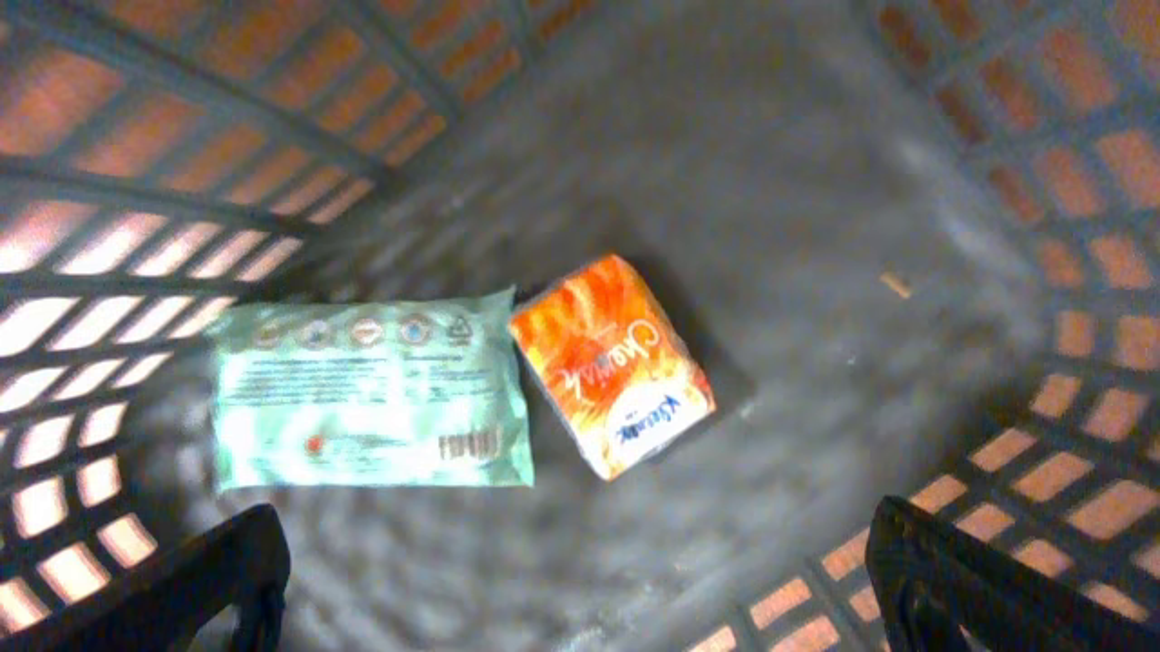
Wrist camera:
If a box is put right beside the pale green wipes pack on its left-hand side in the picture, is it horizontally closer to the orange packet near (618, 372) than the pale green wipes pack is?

no

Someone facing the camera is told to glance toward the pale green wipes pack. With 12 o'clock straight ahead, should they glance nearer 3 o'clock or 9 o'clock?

3 o'clock

